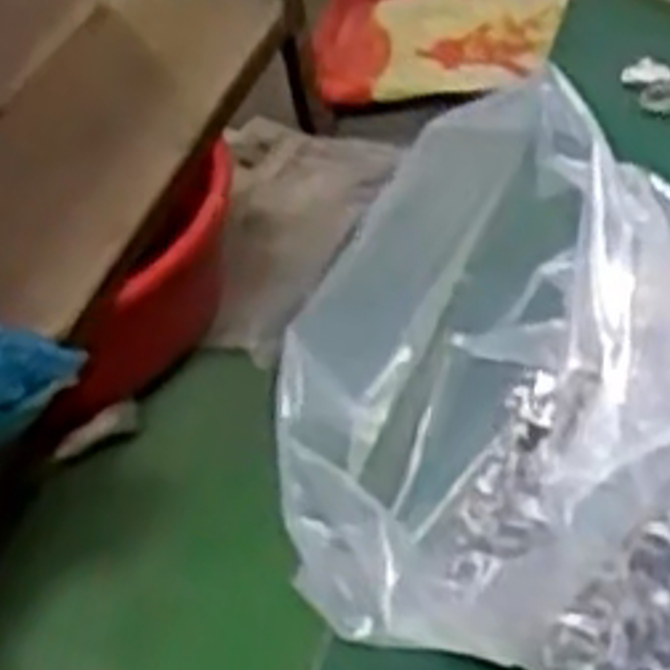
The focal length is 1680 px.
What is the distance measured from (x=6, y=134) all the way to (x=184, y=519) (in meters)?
0.50

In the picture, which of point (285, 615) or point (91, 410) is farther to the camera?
point (91, 410)

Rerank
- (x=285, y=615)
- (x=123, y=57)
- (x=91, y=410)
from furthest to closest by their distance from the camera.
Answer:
1. (x=123, y=57)
2. (x=91, y=410)
3. (x=285, y=615)

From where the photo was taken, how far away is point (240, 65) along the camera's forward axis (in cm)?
176.2

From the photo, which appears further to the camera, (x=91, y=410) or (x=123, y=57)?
(x=123, y=57)

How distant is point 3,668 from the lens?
1492mm

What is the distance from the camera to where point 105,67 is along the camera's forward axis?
5.998 ft

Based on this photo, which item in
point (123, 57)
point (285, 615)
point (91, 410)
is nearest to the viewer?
point (285, 615)

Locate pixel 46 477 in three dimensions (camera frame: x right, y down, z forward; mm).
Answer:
(-272, 134, 1601)

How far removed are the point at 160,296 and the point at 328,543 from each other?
4.242ft

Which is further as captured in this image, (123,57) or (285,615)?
(123,57)

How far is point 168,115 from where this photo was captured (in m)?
1.77

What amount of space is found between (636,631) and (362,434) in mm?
100

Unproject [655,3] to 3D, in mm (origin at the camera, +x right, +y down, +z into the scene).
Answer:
(135, -139, 702)

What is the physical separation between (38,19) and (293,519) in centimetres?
128.2

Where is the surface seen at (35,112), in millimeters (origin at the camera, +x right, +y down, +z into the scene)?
(-321, -238, 1821)

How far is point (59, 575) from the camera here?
154.3cm

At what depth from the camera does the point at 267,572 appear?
1482mm

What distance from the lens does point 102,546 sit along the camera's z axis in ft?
5.11

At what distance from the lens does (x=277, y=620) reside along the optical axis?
1454 mm

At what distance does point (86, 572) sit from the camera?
152.8cm

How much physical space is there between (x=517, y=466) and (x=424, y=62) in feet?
5.50

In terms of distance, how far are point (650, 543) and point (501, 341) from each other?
98 mm
